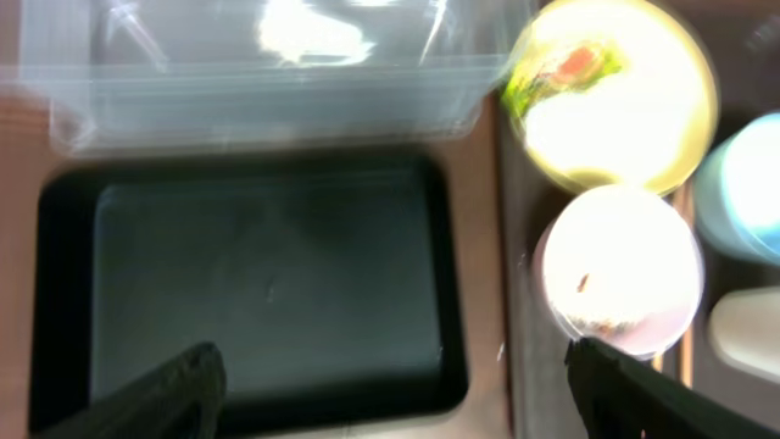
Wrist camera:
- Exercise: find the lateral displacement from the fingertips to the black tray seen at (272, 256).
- Left by 3.6 inches.
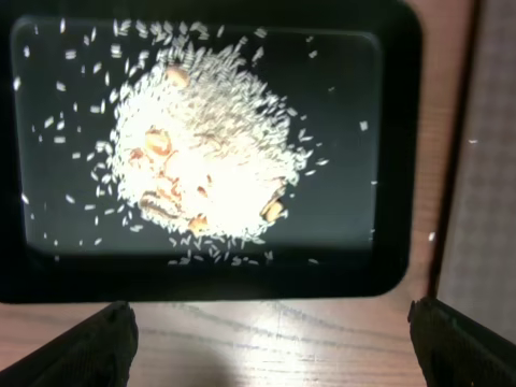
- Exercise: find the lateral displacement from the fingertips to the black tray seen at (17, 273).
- Left by 6.6 inches.
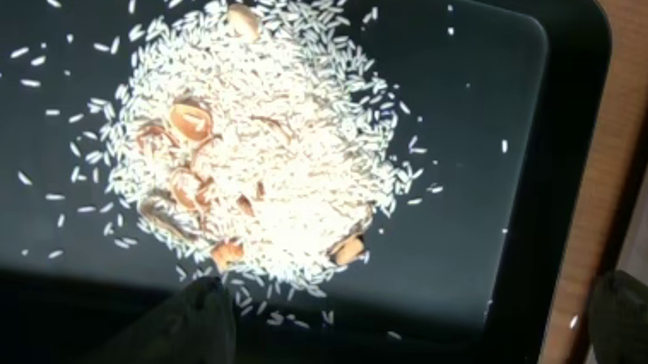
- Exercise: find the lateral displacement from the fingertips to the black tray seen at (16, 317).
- Left by 6.4 inches.
